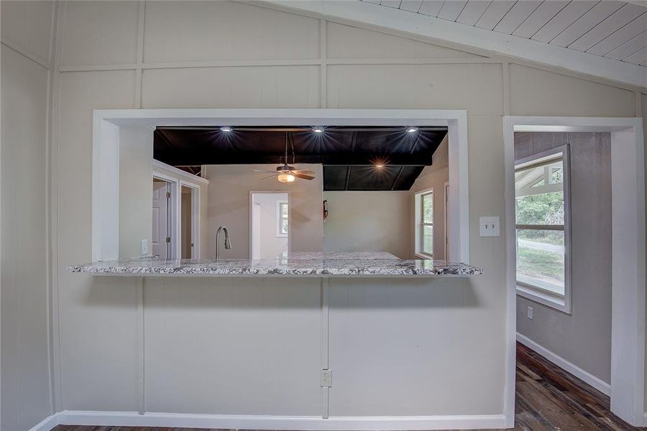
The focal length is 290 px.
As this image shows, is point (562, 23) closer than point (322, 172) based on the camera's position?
Yes

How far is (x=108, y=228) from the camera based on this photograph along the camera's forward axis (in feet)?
5.96

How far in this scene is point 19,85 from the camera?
1606mm

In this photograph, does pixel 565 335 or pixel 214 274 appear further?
pixel 565 335

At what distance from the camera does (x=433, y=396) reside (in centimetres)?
178

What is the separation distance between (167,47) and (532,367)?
3.79m

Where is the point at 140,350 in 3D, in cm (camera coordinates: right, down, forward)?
(-114, 84, 180)

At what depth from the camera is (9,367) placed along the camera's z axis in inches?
62.3

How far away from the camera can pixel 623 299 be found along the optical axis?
1836mm

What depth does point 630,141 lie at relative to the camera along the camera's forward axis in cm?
178

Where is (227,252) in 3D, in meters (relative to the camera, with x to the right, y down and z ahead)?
(-1.76, 0.68, 5.30)

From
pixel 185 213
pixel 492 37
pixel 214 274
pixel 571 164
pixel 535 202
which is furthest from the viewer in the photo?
pixel 185 213

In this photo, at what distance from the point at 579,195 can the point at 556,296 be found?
0.97 meters

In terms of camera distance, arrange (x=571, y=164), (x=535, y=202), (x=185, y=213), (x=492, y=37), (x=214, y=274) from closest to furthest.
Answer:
(x=214, y=274) < (x=492, y=37) < (x=571, y=164) < (x=535, y=202) < (x=185, y=213)

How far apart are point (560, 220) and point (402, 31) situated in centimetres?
227

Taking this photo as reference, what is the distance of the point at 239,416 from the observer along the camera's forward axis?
1804 millimetres

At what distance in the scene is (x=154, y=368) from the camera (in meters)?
1.81

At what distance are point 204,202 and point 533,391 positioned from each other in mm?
5023

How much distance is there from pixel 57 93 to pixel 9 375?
165 cm

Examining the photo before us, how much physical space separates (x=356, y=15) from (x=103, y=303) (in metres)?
2.37

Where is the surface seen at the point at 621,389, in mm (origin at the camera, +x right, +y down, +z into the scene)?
(1932, 1130, 1874)

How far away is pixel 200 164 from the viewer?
15.1 feet

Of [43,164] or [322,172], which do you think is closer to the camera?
[43,164]
